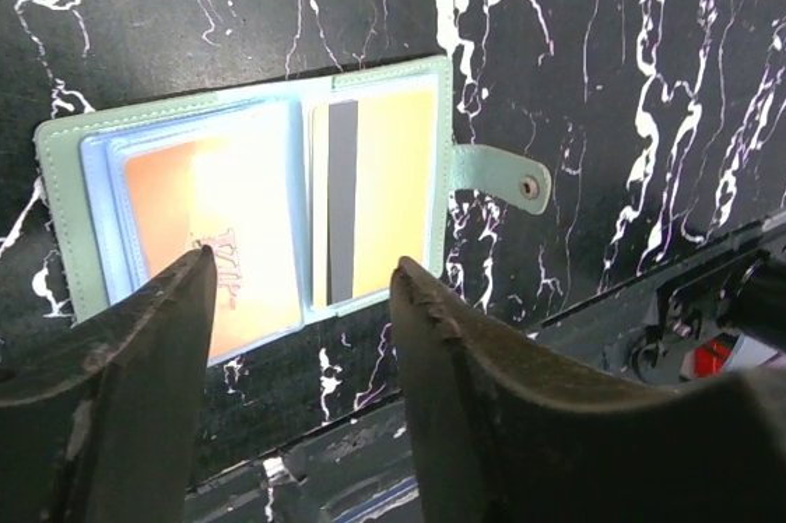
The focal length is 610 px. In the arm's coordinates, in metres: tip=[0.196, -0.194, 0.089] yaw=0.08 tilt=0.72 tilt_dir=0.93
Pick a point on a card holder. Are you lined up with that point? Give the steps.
Card holder: at (259, 169)
Going straight down, the gripper lands at: (203, 187)
Offset right in the picture ≈ 0.020 m
Offset up in the picture ≈ 0.002 m
Picture right, in the arm's axes = (cos(yaw), sin(yaw)) = (cos(0.08), sin(0.08)) = (0.997, 0.080)
Picture up, in the arm's axes = (-sin(yaw), cos(yaw)) = (-0.080, 0.997)
Move = offset right * picture right + offset up * picture up = 0.020 * (0.997, 0.080) + 0.002 * (-0.080, 0.997) = (0.020, 0.004) m
Target = tip + move = (0.196, -0.194) + (0.020, 0.004) = (0.216, -0.190) m
Distance to move = sqrt(0.020^2 + 0.004^2) = 0.02040 m
Lined up (within 0.02 m)? 0.02040 >= 0.02, so no
